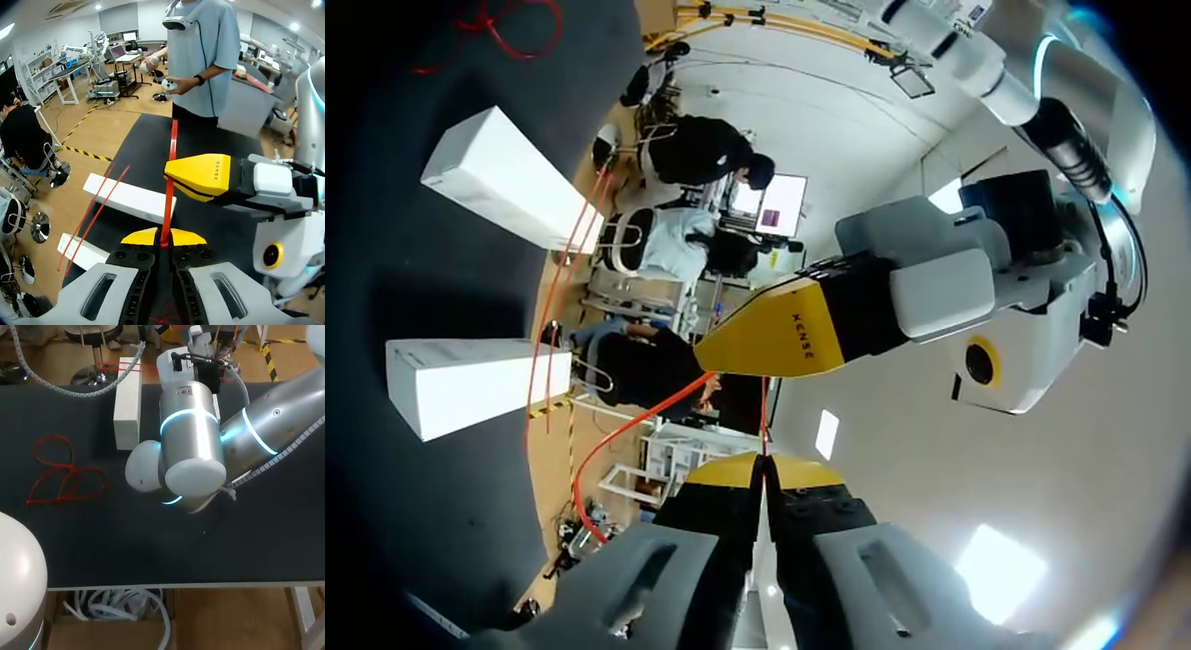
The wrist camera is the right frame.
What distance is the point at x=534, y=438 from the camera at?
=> 4.1 ft
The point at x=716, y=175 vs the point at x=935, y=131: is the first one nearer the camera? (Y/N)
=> Y
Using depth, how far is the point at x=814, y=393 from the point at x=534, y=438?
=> 13.0 ft
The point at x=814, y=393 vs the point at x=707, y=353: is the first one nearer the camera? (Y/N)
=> N
